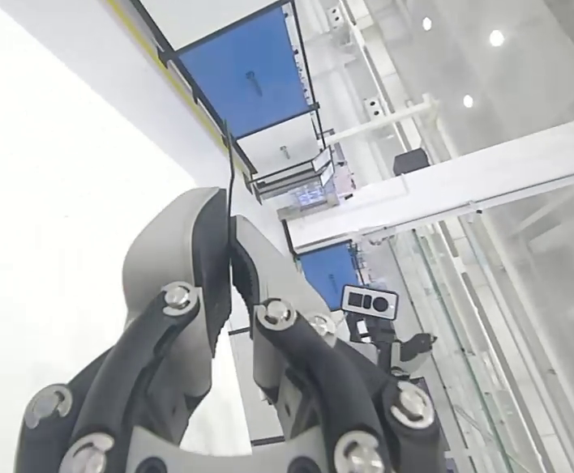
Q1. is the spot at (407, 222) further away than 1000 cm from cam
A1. No

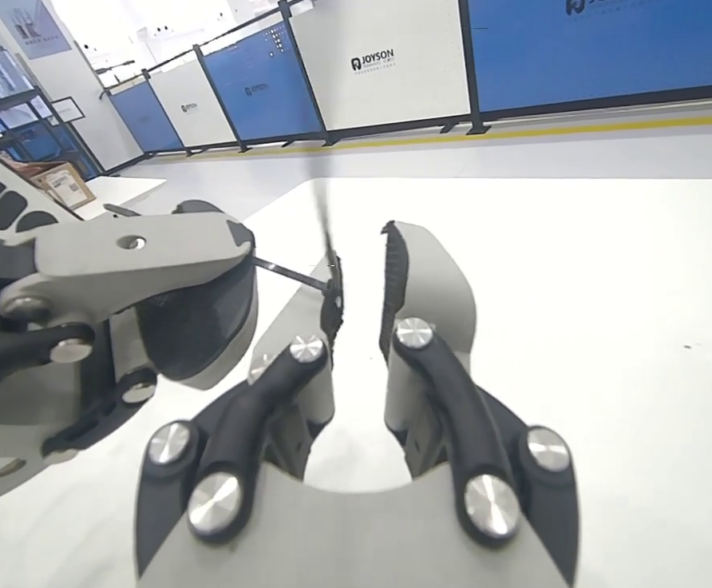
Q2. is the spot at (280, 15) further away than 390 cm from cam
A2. No

